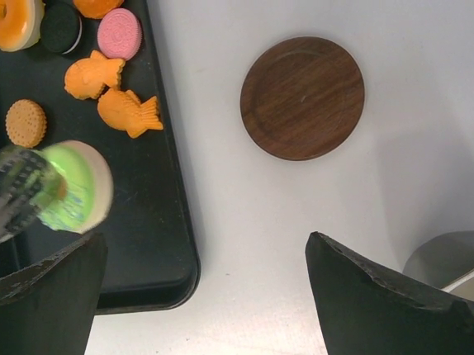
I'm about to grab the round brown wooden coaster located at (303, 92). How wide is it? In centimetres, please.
Approximately 8.7 cm.
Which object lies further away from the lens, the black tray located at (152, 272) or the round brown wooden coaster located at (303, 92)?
The black tray is the farther one.
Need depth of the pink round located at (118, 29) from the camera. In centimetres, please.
The depth is 30.7 cm.
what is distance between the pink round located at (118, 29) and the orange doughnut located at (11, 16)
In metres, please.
~0.107 m
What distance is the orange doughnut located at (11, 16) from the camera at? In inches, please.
Estimated at 12.8 in.
